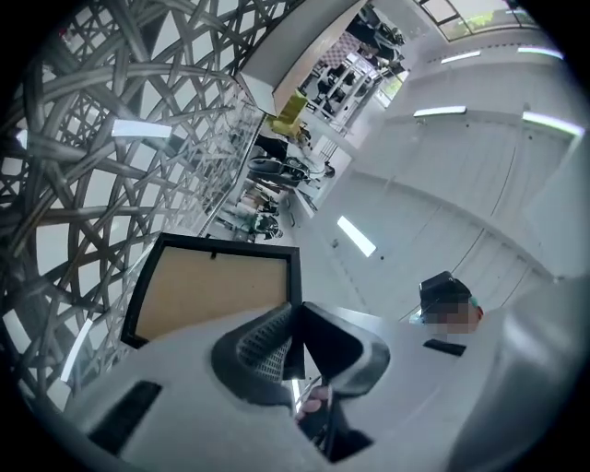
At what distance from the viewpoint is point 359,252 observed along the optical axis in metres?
2.57

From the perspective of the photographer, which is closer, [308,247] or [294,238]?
[308,247]

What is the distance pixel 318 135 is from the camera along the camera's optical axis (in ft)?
24.26

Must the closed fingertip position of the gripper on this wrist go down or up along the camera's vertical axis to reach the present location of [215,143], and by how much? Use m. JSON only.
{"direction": "up", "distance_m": 0.190}

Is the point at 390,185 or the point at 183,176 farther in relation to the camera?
the point at 390,185

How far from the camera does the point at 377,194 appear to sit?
267.7 centimetres

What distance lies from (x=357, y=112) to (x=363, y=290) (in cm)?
398.0

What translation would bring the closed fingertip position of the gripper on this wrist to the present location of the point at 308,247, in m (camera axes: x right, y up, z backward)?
(0.415, -0.352, -4.176)

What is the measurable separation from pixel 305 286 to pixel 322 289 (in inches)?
26.85

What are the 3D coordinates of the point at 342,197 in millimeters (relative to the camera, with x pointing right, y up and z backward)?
(1350, 1040, -3772)

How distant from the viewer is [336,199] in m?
3.96

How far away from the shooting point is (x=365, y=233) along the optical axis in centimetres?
262.5

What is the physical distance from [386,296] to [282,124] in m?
2.86

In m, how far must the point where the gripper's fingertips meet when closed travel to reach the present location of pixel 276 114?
0.28

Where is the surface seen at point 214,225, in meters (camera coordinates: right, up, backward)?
(-1.947, 0.220, -3.120)

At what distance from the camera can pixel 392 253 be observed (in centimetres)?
196.9

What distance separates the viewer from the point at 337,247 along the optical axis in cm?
319.1

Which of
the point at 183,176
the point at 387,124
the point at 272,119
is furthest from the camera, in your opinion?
the point at 387,124

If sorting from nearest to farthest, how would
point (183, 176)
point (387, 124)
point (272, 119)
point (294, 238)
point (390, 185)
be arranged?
point (183, 176), point (272, 119), point (390, 185), point (387, 124), point (294, 238)

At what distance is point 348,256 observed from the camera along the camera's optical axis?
9.100 feet

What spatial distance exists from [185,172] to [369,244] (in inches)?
87.61

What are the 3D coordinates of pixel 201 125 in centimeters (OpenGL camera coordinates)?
(-10.2, 11.9, -11.3)

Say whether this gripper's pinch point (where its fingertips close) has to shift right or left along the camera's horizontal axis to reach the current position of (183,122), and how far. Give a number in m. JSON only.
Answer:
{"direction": "left", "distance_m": 0.106}

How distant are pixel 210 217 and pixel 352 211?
333.7 centimetres

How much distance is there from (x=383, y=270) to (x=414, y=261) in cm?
51.6

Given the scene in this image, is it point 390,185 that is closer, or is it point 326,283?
point 390,185

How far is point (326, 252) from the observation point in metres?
3.30
